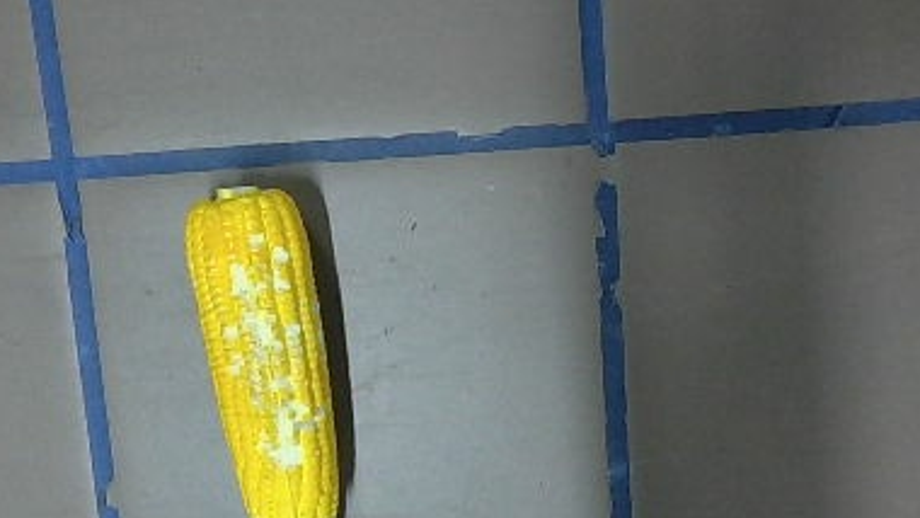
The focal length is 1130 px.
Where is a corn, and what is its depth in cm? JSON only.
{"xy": [245, 243], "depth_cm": 45.7}
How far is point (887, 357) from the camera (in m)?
0.506
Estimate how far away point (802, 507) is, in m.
0.521
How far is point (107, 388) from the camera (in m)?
0.518
